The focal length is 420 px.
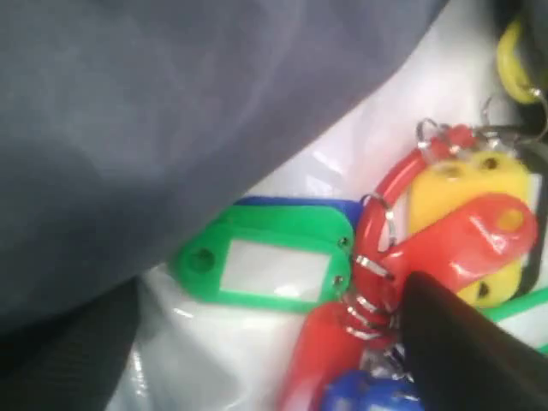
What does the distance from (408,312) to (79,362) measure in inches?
3.09

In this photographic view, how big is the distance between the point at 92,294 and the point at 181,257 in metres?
0.021

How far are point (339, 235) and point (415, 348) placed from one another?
0.035 metres

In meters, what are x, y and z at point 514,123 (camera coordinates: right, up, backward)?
(0.068, 0.018, -0.121)

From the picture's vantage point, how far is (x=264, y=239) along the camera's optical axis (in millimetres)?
102

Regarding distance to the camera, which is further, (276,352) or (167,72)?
(276,352)

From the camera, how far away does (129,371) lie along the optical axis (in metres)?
0.107

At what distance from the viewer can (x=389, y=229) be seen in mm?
111

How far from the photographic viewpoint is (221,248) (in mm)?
101

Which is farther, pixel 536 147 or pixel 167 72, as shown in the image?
pixel 536 147

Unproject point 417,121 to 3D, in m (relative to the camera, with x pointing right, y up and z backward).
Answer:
(0.040, 0.018, -0.117)

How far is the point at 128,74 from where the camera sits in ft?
0.225

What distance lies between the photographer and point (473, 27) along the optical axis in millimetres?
120

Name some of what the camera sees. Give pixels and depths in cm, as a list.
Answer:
- white glossy sheet (214, 368): 10.1 cm

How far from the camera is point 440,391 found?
0.315 feet

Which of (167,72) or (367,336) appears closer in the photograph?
(167,72)

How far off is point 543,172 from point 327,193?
0.059m

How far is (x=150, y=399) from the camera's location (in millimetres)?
106
